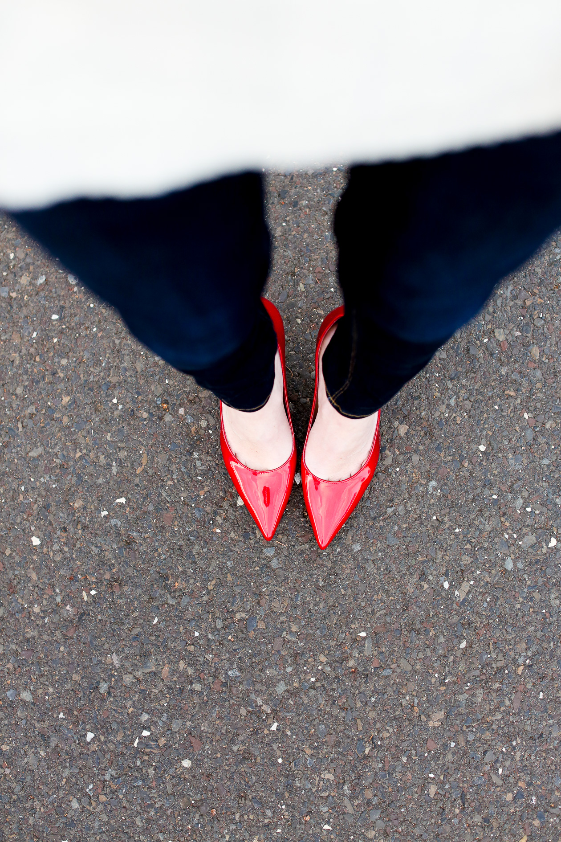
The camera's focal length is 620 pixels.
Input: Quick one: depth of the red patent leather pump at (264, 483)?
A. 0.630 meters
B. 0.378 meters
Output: A.
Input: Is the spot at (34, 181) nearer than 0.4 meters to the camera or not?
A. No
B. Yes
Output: B.
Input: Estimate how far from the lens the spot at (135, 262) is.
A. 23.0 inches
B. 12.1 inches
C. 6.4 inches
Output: B.
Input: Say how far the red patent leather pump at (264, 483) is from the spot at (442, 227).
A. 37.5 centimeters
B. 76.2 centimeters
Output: A.
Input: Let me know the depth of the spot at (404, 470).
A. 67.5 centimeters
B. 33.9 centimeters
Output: A.
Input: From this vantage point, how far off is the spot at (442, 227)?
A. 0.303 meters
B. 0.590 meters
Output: A.
